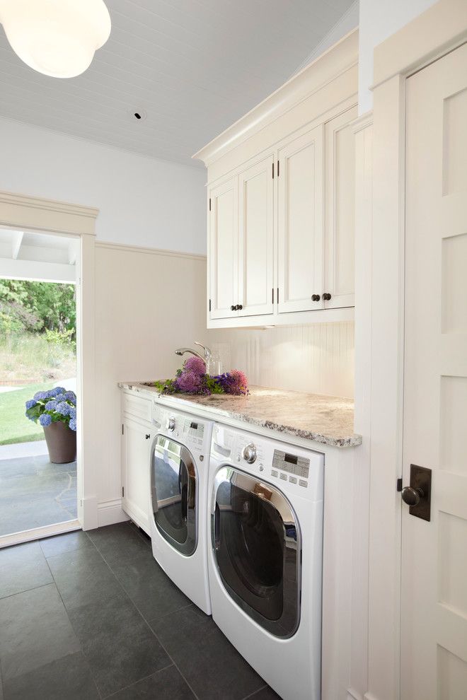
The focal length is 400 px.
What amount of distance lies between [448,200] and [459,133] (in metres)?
0.17

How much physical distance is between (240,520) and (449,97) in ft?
5.05

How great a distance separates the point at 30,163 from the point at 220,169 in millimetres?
1233

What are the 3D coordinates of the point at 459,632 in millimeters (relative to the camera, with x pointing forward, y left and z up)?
(1035, -591, -738)

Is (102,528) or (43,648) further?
(102,528)

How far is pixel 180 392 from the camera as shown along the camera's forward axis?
2.26 m

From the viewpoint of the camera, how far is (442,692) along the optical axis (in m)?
1.09

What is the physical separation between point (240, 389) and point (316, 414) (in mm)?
710

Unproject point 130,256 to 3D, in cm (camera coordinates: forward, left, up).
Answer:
(293, 76, 69)

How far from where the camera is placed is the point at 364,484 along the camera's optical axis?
1.25m

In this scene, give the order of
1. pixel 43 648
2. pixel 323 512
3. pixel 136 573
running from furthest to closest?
1. pixel 136 573
2. pixel 43 648
3. pixel 323 512

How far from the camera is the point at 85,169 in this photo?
2746mm

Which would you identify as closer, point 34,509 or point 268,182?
point 268,182

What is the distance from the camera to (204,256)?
3266 mm

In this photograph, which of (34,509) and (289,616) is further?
(34,509)

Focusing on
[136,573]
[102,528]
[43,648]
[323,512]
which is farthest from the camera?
[102,528]

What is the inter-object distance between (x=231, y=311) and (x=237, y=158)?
2.90ft

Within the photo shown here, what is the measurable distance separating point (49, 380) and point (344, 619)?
469 cm

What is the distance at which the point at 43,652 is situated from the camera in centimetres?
166

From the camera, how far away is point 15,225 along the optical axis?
8.32 feet

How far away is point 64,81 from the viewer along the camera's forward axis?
2.26 meters

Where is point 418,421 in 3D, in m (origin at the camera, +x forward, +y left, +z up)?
(1.13, -0.53, -0.20)

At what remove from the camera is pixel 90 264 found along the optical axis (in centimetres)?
276
